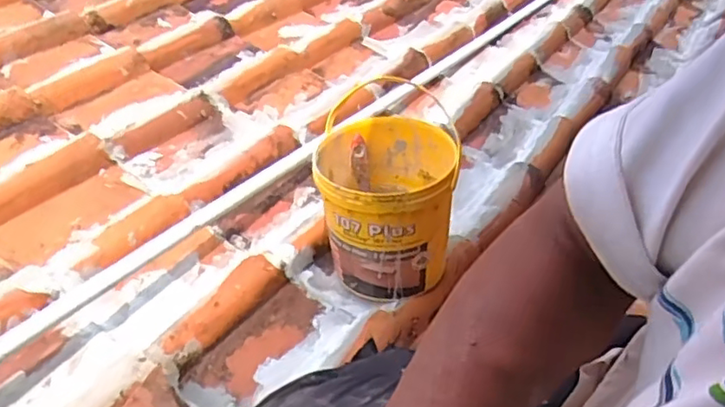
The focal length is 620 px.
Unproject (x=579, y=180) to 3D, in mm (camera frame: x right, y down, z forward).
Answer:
(108, -11, 303)

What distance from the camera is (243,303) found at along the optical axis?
81.5 cm

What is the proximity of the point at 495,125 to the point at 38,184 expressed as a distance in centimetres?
85.2

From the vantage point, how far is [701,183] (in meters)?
0.251

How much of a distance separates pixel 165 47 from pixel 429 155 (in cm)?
68.7

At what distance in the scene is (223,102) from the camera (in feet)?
3.798

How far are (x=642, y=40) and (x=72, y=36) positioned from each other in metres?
1.473

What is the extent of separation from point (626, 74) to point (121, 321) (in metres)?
1.339

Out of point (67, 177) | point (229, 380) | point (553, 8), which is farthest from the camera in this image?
point (553, 8)

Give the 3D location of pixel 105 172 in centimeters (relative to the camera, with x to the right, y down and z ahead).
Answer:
(-39.6, -4.8, 97.0)

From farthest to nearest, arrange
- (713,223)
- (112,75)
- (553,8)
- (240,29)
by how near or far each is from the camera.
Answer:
(553,8)
(240,29)
(112,75)
(713,223)

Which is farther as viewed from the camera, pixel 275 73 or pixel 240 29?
pixel 240 29

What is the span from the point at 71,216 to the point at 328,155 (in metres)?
0.385

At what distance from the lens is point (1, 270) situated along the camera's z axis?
83.4 cm

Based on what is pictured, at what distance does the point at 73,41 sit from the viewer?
1.235m

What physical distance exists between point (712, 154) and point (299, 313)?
658mm

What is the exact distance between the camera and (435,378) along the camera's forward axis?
1.211 feet

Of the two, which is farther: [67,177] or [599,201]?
[67,177]

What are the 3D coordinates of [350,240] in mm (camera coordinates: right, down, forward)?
(-15, 47, 805)

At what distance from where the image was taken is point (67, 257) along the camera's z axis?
2.667 ft

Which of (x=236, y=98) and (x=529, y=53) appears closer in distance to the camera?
(x=236, y=98)

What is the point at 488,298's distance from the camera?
0.371 m

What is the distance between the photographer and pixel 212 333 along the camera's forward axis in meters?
0.782
